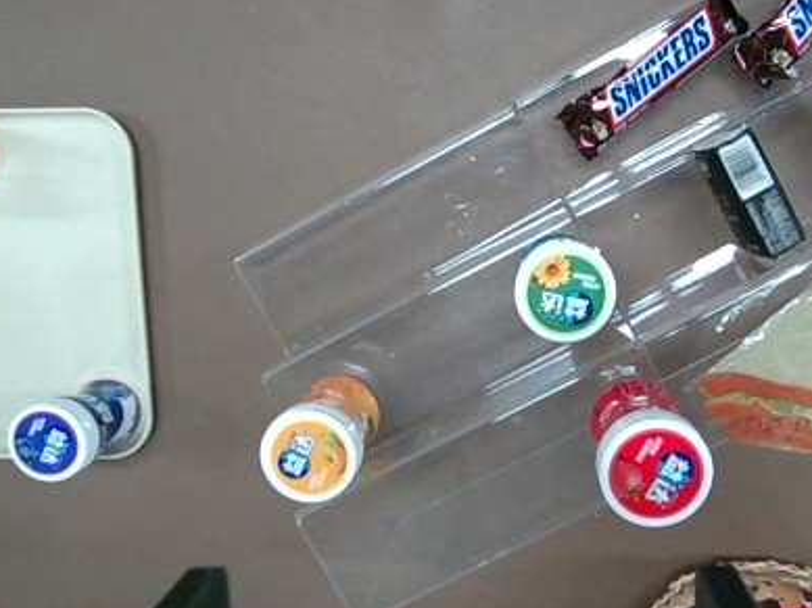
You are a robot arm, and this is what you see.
Question: Which half of the picture (right or left) would you mask so that the black box @ <735, 170> disappears?
Answer: Right

Question: Suppose the image is cut down the middle and the two halves trade places. Would the tray @ <36, 245> then sit in the right-hand half?
Answer: Yes

Question: Moving the black box @ <735, 170> away from the photo's centre by pulling: which side is the puller on, left or right?
Answer: Right

Question: Which half of the photo could be discarded by mistake without losing the tray @ <36, 245>, right or left?
Answer: Right

